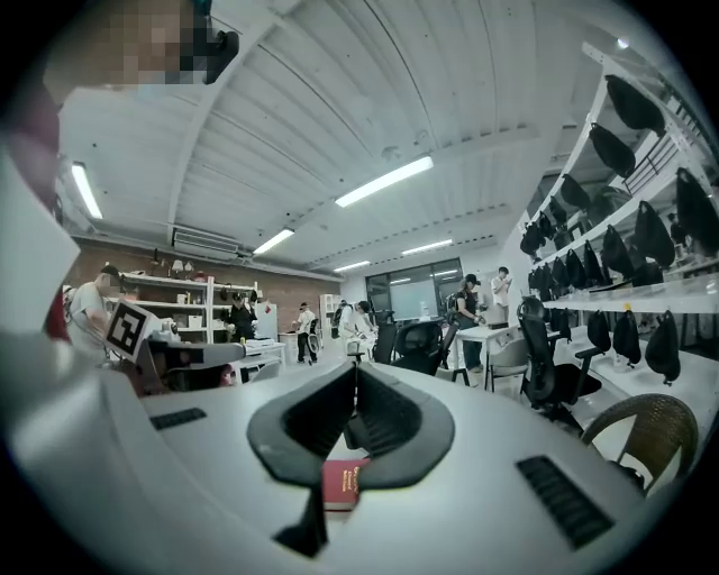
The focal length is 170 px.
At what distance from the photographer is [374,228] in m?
3.48

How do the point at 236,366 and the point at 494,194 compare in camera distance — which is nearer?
the point at 236,366

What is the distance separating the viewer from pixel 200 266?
9.852ft

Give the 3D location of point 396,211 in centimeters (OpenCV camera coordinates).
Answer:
(68.3, -124.1, 290.3)

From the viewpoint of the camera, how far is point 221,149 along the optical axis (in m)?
1.24

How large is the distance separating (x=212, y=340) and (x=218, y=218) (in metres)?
2.25

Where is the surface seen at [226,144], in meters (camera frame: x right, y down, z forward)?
(-1.377, -1.418, 1.197)

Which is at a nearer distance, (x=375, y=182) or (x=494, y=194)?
(x=375, y=182)

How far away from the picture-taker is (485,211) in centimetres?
283.7

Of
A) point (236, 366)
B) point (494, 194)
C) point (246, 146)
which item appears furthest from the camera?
point (494, 194)

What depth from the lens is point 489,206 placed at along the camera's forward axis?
105.38 inches

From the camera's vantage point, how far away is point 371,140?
4.913ft

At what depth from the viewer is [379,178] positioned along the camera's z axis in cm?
160.9

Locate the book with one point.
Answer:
(340, 480)

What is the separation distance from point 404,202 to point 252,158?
230.7cm

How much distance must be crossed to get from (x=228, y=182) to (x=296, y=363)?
4024mm

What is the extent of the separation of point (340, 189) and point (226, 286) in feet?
9.58

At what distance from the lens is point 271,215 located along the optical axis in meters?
2.61
